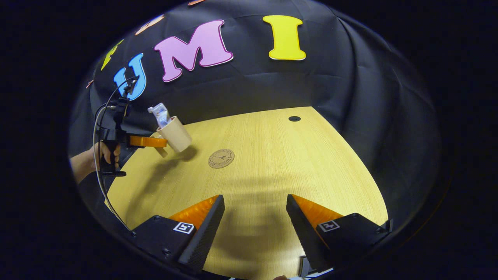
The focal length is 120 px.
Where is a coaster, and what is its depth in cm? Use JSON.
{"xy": [220, 158], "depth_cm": 40.3}
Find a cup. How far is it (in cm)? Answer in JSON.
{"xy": [174, 134], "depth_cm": 30.8}
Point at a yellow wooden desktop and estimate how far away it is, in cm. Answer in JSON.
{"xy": [272, 163], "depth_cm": 34.2}
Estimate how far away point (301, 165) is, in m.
0.31
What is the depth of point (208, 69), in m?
0.44
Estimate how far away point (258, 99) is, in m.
0.58
